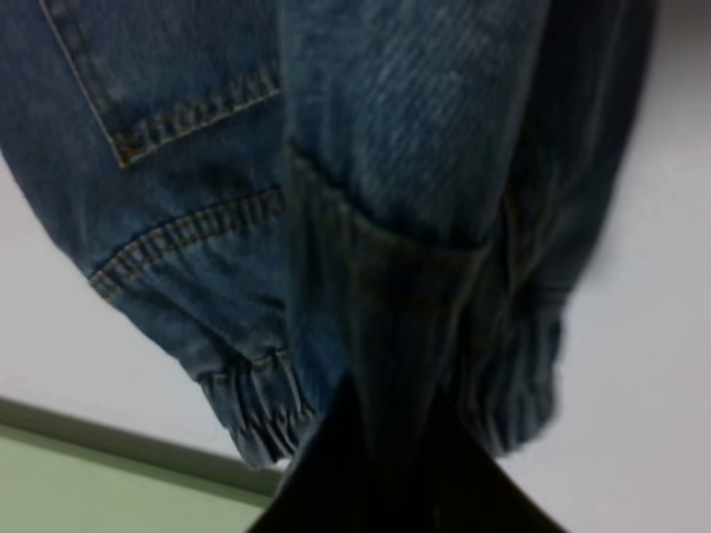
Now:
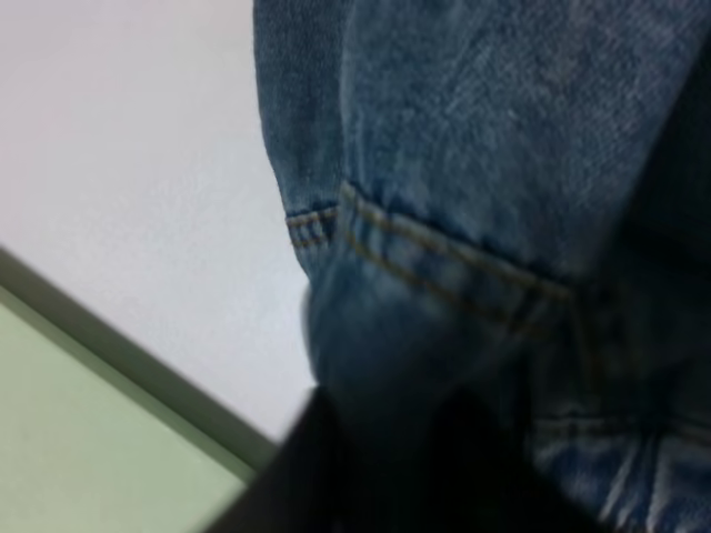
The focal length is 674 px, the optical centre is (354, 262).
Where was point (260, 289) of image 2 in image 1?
[107, 323]
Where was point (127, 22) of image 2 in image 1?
out of view
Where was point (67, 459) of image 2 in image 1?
[38, 499]
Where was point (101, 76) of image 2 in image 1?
out of view
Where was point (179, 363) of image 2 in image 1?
[80, 398]
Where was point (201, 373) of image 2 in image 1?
[98, 399]
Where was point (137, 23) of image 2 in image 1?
out of view
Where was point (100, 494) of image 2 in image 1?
[71, 515]
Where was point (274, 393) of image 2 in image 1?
[152, 394]
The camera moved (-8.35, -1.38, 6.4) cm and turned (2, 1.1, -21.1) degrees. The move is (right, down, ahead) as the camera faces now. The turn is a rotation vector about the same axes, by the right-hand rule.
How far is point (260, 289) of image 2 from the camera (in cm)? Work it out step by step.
In image 1: (107, 323)
Lens distortion: small
Without the rotation = (107, 323) rotated by (-2, -1.1, 21.1) degrees = (82, 250)
Shift in x = 82 - 260 = -178 px
Pixels from centre = 82 - 354 = -272 px
Depth = (focal length · move right - pixels from centre · move ahead) / shift = (674 · (-8.35) - (-272) · 6.4) / (-178) = (-5627.9 - (-1740.8)) / (-178) = -3887.1 / (-178) = 21.8 cm
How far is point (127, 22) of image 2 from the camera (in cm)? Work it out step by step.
In image 1: out of view, so can't triangulate
Estimated depth ≈ 22.0 cm
